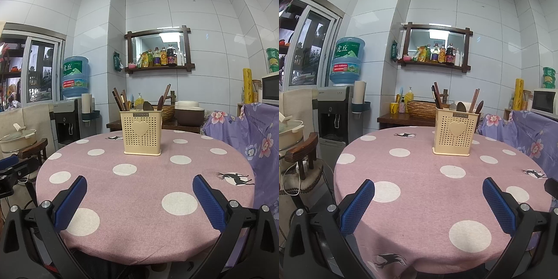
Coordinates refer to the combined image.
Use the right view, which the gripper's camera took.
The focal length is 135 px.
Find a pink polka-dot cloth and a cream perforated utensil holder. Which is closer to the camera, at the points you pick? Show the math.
Pink polka-dot cloth: at (424, 191), depth ~ 27.1 cm
Cream perforated utensil holder: at (455, 131), depth ~ 43.9 cm
Depths: 27.1 < 43.9
Closer to the camera: pink polka-dot cloth
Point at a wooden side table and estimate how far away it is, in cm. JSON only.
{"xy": [406, 119], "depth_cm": 101.9}
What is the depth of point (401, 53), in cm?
124.2
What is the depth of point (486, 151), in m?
0.545
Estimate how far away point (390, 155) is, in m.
0.414
